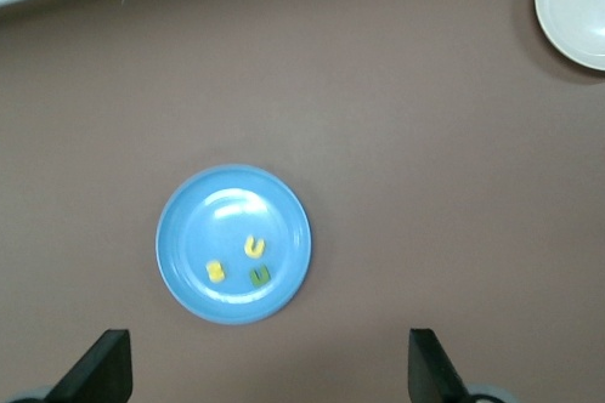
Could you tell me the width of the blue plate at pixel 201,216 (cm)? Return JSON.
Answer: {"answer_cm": 19.8}
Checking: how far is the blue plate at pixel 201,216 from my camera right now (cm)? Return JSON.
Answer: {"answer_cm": 62.1}
